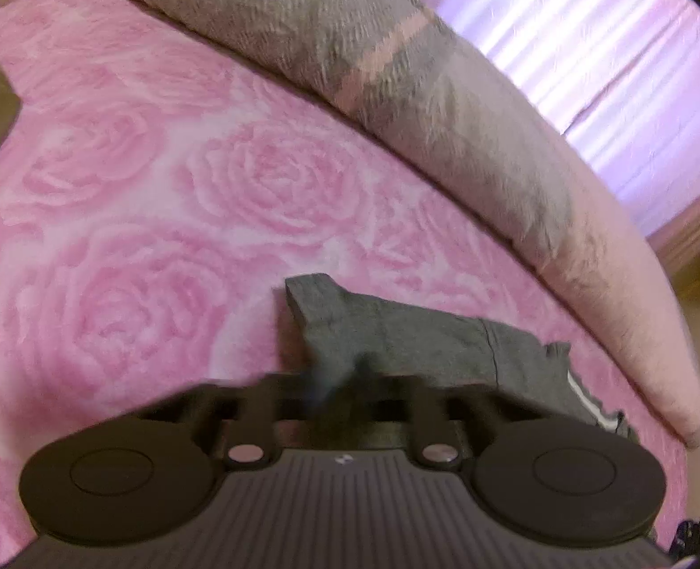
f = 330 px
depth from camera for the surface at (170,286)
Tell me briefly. 12.5 cm from the camera.
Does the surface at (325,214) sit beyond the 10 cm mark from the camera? yes
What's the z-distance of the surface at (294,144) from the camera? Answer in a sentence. It's 21.8 cm away.
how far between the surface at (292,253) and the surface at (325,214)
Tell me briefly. ~4.1 cm
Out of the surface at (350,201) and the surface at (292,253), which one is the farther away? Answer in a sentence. The more distant is the surface at (350,201).
